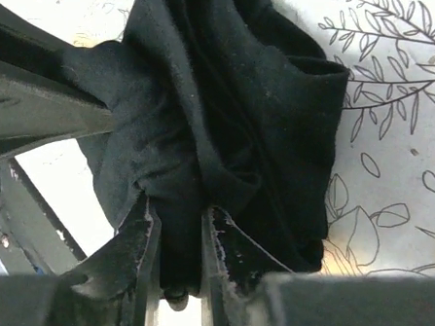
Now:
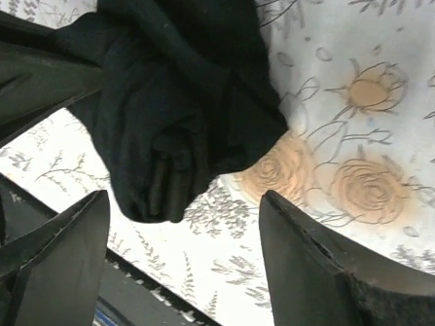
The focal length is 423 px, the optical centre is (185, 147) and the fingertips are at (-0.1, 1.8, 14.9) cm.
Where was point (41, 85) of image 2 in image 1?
[32, 113]
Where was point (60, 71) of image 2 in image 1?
[58, 105]
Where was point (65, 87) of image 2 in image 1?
[63, 121]
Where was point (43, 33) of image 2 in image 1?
[49, 47]
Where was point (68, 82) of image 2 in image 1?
[67, 117]
